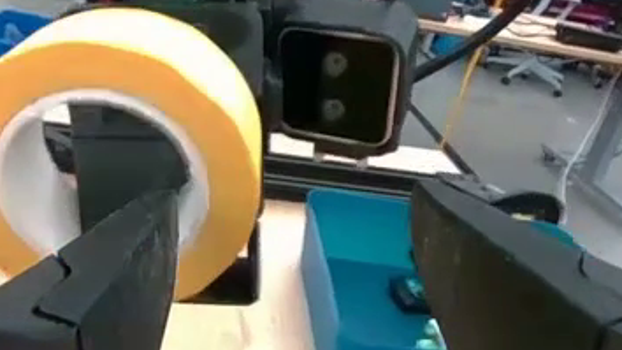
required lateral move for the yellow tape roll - left
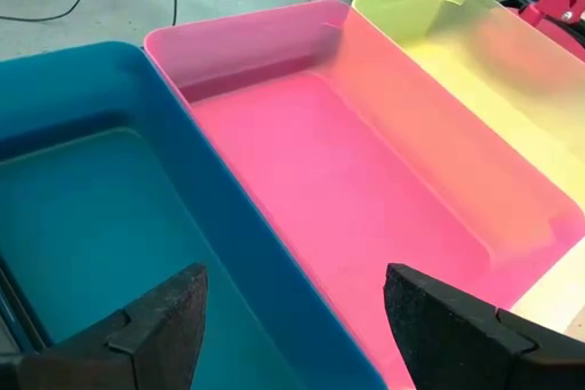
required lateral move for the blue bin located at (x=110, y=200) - left
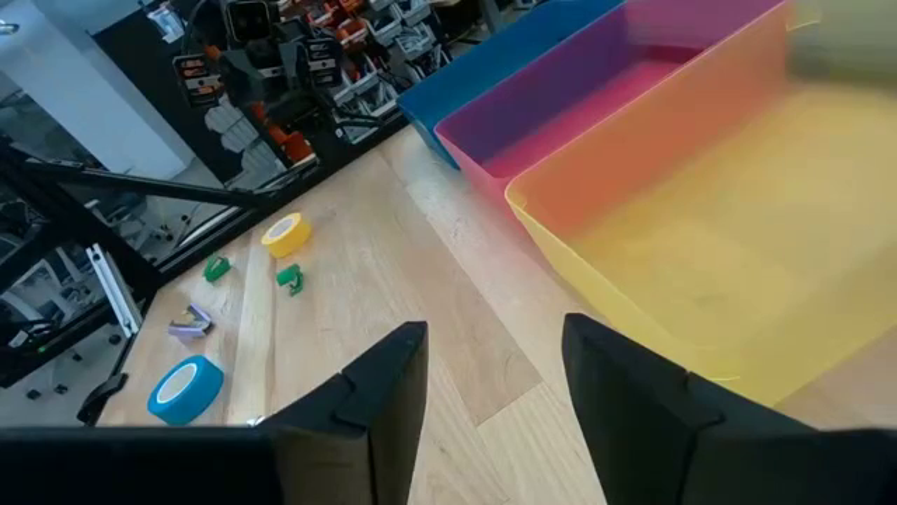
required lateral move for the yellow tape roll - left
